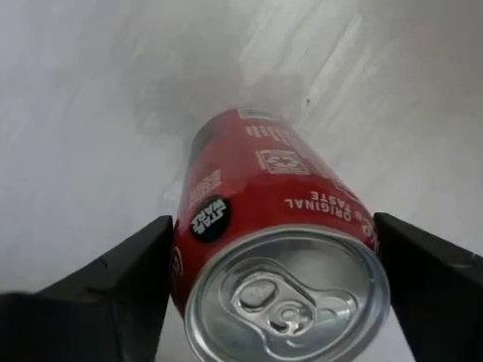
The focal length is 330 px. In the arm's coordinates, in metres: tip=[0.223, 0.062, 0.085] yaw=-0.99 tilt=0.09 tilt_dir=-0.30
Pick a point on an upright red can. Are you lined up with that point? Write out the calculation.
Upright red can: pixel (266, 202)
Going straight down, the gripper lands at: (277, 237)
Offset right in the picture ~ -0.007 m
Offset up in the picture ~ 0.022 m
Picture right, in the arm's axes = (cos(yaw), sin(yaw)) = (cos(-0.99), sin(-0.99)) = (0.549, -0.836)
Picture up, in the arm's axes = (-sin(yaw), cos(yaw)) = (0.836, 0.549)
Move = offset right * picture right + offset up * picture up = -0.007 * (0.549, -0.836) + 0.022 * (0.836, 0.549) = (0.015, 0.018) m
Target = tip + move = (0.223, 0.062) + (0.015, 0.018) = (0.238, 0.080) m
Distance to move = sqrt(0.015**2 + 0.018**2) = 0.023 m
Lined up (within 0.02 m)? 0.023 >= 0.02, so no
